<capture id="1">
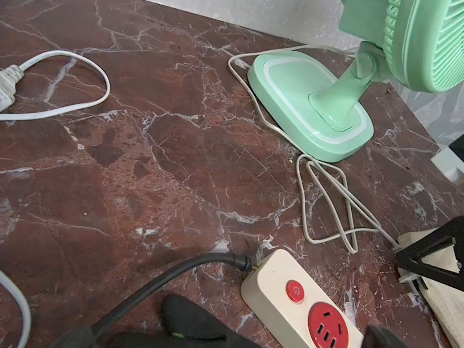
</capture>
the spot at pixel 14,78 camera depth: 24.4 cm
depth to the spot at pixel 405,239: 35.2 cm
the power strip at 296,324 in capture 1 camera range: 20.9 cm
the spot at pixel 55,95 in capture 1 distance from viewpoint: 26.5 cm
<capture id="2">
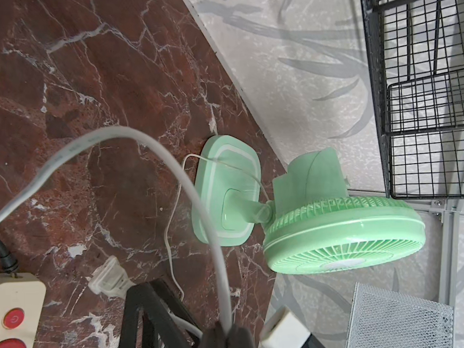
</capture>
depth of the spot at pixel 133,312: 19.1 cm
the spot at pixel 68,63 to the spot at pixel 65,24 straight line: 3.8 cm
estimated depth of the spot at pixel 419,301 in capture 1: 32.2 cm
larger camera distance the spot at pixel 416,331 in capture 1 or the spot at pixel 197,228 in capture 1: the spot at pixel 416,331 in capture 1
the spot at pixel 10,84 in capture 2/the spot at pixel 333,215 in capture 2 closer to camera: the spot at pixel 10,84 in capture 2
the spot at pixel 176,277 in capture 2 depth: 46.0 cm
